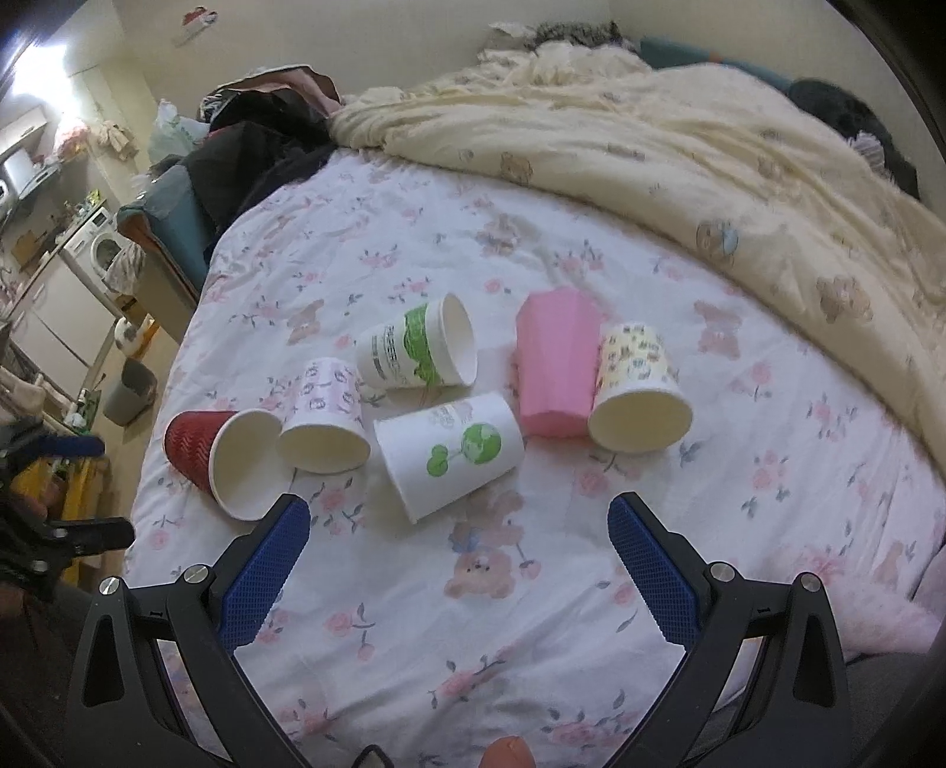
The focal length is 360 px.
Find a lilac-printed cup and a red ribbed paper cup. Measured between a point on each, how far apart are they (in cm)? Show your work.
Lilac-printed cup: pixel (323, 438), depth ≈ 24.1 cm
Red ribbed paper cup: pixel (192, 430), depth ≈ 23.0 cm
Offset in the image plane ≈ 11.6 cm
Depth offset = 24.1 - 23.0 = 1.1 cm
Distance = √(offset in the image plane² + depth offset²) = √(11.6² + 1.1²) = 11.7 cm
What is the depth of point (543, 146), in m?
0.390
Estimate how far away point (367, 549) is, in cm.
23.5
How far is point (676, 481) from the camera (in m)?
0.212
